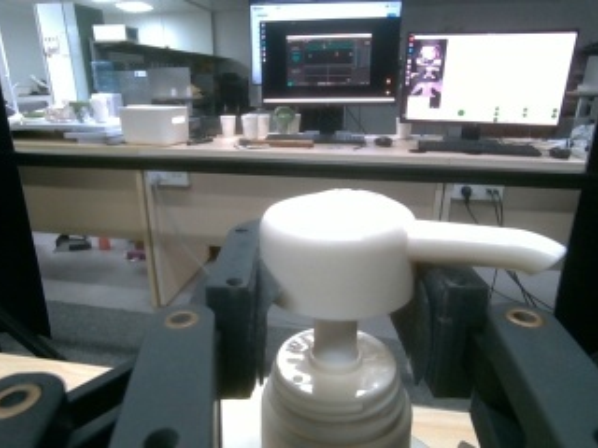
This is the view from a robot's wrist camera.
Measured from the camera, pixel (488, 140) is 170 cm away.
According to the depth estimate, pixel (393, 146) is 166 cm from the camera.
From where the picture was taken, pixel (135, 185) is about 168 cm away.
